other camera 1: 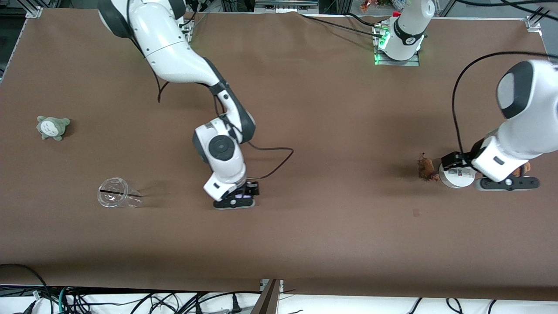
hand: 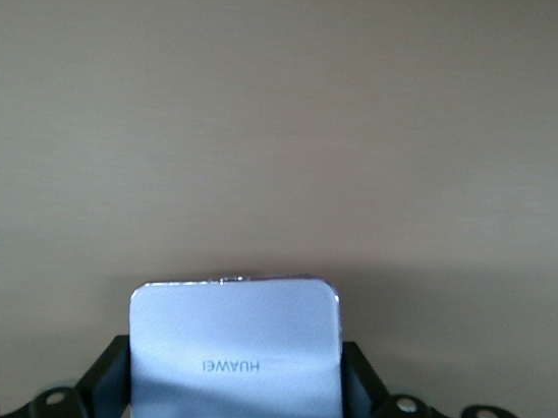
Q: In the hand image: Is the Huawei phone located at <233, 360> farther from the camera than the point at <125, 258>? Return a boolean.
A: false
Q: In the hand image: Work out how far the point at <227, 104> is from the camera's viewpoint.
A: 0.179 m
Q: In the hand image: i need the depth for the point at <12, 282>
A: 0.170 m
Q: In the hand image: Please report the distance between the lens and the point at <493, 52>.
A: 0.185 m
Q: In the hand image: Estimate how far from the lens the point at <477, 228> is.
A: 0.180 m
